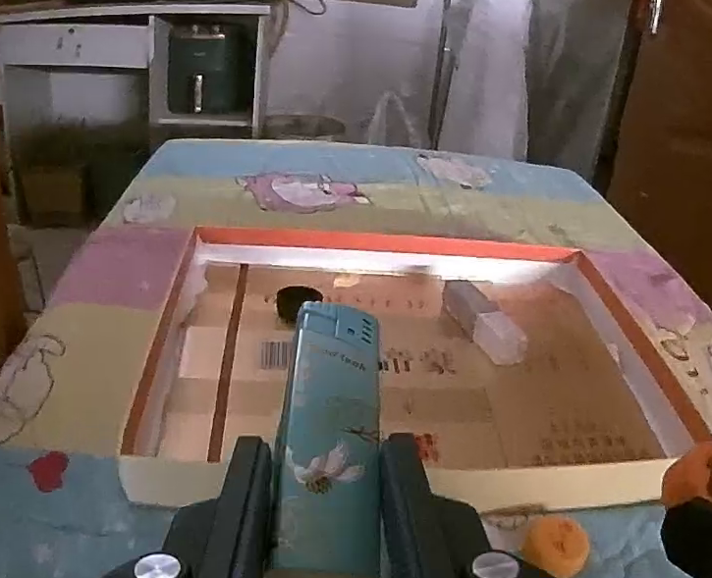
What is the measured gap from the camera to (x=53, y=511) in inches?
9.30

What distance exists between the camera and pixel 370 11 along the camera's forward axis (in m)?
2.036

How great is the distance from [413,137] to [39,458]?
1360 millimetres

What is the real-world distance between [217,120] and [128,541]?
1.706 m

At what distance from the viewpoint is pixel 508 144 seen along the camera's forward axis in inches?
61.18

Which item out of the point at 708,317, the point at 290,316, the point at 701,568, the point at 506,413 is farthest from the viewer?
the point at 708,317

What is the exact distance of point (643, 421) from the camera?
33.4 cm

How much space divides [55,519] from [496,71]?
1.500 meters

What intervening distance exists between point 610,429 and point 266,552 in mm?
281

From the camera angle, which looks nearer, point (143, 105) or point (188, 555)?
point (188, 555)

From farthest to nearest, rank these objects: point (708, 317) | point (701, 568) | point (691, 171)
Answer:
1. point (691, 171)
2. point (708, 317)
3. point (701, 568)

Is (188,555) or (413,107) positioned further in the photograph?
(413,107)

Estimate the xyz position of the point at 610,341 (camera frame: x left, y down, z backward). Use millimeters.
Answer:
(-179, 36, -396)

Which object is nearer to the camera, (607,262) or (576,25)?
(607,262)

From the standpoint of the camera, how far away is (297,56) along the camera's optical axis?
206.0 cm

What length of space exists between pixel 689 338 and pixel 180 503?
0.392 metres

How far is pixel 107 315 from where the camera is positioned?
1.216ft

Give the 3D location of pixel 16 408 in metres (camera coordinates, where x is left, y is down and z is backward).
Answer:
(0.184, 0.065, -0.286)

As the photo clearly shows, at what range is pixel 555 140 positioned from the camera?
1.722 metres

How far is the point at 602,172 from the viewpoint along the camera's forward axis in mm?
1343

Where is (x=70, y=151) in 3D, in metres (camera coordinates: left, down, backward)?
(0.978, -0.478, -1.877)

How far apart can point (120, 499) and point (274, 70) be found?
80.10 inches

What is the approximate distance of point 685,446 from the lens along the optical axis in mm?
299
